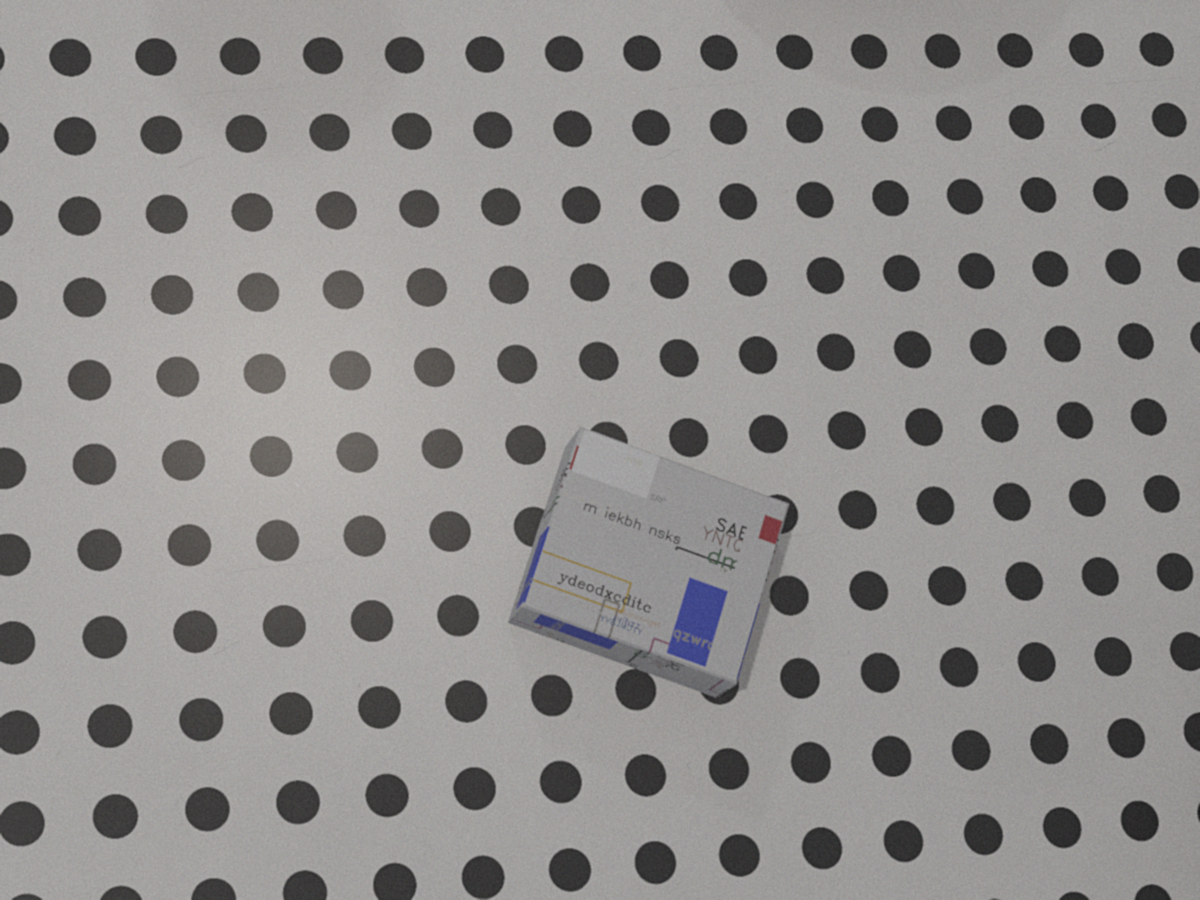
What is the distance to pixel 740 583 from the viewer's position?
3.075ft

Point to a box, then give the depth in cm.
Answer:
(649, 563), 93.2 cm

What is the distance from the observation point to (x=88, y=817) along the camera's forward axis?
891 millimetres

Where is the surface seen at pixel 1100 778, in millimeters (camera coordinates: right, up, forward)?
(191, -125, 978)

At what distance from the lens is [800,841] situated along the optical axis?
3.101ft

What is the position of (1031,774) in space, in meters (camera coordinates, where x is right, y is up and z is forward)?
(0.163, -0.123, 0.973)

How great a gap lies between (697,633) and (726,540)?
37 mm

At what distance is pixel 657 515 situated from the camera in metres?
0.937

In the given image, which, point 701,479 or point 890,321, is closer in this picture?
point 701,479

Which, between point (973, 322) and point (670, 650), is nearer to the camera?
point (670, 650)

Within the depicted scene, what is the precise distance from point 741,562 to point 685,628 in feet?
0.110

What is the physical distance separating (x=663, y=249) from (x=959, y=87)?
0.489 ft

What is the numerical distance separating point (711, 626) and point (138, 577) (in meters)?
0.207

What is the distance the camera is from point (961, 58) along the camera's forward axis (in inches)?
41.42

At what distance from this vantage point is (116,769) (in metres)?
0.898

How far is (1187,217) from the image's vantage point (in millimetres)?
1055

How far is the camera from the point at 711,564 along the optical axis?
0.937 meters
